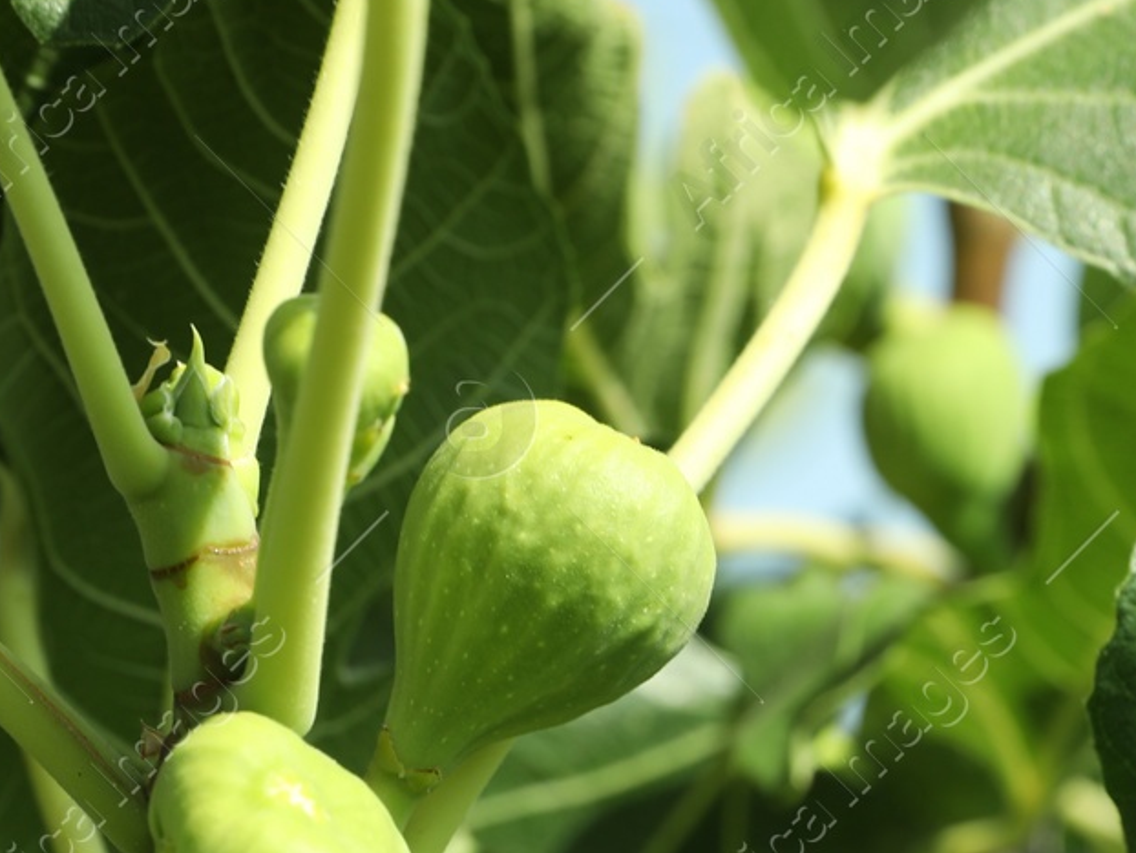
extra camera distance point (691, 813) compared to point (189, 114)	12.7 centimetres
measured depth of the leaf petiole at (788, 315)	44.8 centimetres
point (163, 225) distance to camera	48.3 centimetres
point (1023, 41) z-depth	49.6 centimetres
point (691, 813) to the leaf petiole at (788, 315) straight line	17.1 centimetres
